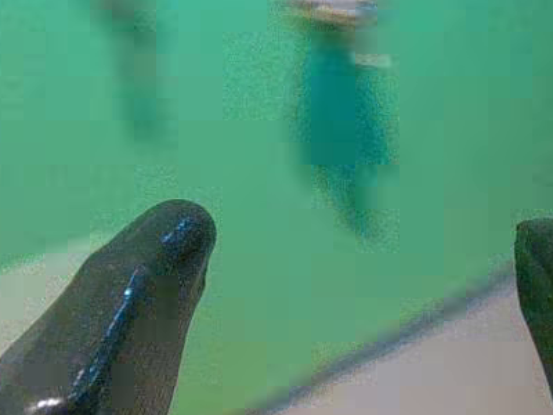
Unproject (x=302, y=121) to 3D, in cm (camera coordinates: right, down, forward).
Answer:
(1.3, -4.1, 26.7)

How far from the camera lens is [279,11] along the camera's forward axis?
23.9 centimetres

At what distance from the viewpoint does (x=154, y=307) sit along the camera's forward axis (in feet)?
0.243

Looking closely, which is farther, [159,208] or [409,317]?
[409,317]

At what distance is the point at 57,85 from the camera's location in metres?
0.205

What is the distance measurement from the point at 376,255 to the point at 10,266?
0.200 meters

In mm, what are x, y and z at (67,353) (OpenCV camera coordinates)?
(-23, 16, 64)

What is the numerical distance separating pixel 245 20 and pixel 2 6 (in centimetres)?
9.0

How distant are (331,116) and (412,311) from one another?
173 millimetres

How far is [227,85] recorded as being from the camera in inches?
9.45

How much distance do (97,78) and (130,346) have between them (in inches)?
6.48

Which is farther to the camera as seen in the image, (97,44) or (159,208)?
(97,44)

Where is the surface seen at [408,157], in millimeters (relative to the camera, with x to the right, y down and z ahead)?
(77, -29, 321)

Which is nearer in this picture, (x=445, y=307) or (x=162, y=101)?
(x=162, y=101)

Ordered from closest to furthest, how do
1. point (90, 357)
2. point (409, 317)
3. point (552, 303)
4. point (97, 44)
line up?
point (90, 357) < point (552, 303) < point (97, 44) < point (409, 317)

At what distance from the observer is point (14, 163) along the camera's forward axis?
0.208 meters

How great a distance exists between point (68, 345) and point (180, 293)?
0.024 metres

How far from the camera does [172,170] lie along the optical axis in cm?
24.1

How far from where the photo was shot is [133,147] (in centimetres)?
22.8

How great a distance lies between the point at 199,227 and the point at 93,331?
3.4 centimetres

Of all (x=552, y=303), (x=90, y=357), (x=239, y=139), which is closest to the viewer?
(x=90, y=357)

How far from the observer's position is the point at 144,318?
0.071 metres

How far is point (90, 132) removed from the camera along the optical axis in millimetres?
217
